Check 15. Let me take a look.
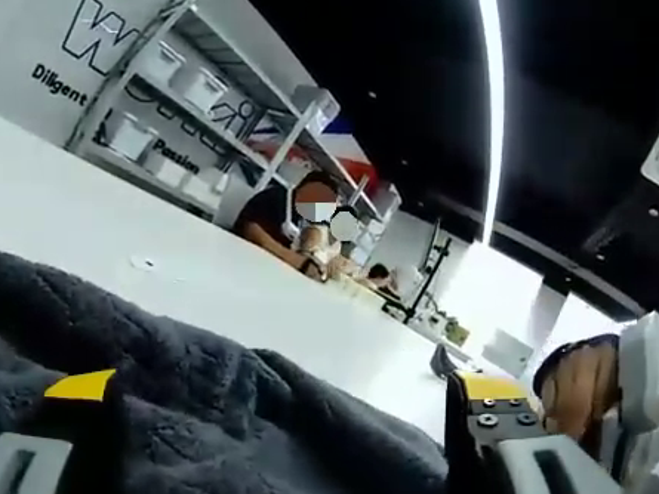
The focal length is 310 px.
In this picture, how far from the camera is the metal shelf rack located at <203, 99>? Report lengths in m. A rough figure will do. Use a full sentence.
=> The camera sees the metal shelf rack located at <203, 99> at a depth of 1.8 m.
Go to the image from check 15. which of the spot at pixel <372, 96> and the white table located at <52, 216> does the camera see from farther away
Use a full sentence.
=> Measured from the camera, the farther of the spot at pixel <372, 96> and the white table located at <52, 216> is the spot at pixel <372, 96>.
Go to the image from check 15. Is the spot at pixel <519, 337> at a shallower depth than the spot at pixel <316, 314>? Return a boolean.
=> False
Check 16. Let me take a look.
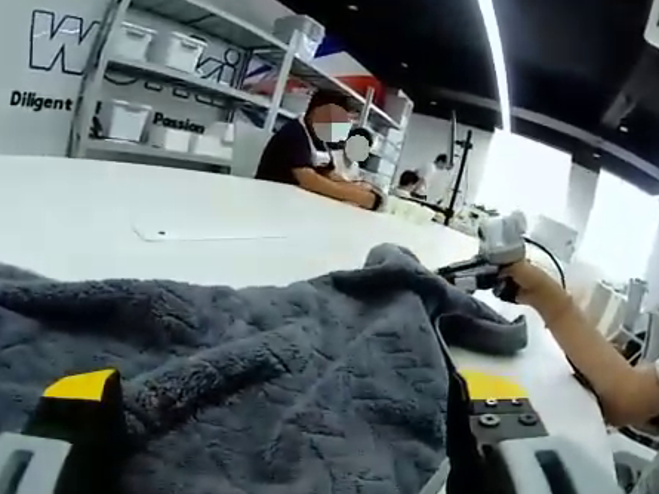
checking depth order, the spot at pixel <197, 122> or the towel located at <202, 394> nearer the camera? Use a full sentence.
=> Between the spot at pixel <197, 122> and the towel located at <202, 394>, the one that comes first in depth is the towel located at <202, 394>.
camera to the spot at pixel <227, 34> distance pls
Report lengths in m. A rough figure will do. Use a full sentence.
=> Seen from the camera, the spot at pixel <227, 34> lies at a depth of 2.2 m.
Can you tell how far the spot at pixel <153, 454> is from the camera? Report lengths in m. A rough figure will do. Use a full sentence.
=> Relative to the camera, the spot at pixel <153, 454> sits at a depth of 0.1 m.
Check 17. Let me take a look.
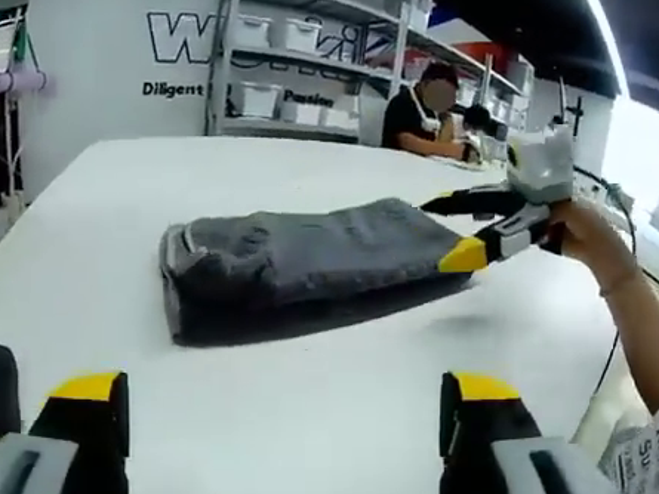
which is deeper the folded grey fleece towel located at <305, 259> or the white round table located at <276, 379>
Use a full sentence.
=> When the folded grey fleece towel located at <305, 259> and the white round table located at <276, 379> are compared by camera distance, the farther is the folded grey fleece towel.
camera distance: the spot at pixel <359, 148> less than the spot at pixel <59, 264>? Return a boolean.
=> False
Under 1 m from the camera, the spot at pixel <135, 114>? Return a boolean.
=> False
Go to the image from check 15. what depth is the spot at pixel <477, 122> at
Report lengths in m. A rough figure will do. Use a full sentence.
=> Looking through the camera, the spot at pixel <477, 122> is about 3.0 m away.
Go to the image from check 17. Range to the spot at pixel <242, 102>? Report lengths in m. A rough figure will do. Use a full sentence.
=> The camera sees the spot at pixel <242, 102> at a depth of 2.2 m.
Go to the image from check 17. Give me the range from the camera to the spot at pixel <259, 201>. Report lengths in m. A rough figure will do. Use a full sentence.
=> The spot at pixel <259, 201> has a depth from the camera of 0.5 m.
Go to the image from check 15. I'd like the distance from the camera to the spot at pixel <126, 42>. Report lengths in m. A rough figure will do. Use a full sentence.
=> The estimated depth of the spot at pixel <126, 42> from the camera is 1.6 m.
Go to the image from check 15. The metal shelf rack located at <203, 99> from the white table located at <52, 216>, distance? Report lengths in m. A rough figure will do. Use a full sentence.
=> The real-world distance between the metal shelf rack located at <203, 99> and the white table located at <52, 216> is approximately 1.9 m.
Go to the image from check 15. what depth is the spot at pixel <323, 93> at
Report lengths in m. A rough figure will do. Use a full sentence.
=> The z-distance from the camera to the spot at pixel <323, 93> is 2.8 m.
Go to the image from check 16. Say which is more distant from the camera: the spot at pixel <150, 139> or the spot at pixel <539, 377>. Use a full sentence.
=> Depth comparison of the spot at pixel <150, 139> and the spot at pixel <539, 377>: the farther is the spot at pixel <150, 139>.
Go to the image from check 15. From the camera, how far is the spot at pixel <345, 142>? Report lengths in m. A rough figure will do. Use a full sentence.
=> The estimated depth of the spot at pixel <345, 142> from the camera is 4.6 m.
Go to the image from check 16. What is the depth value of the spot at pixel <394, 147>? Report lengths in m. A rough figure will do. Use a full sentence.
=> The camera's distance to the spot at pixel <394, 147> comes out to 5.2 m.
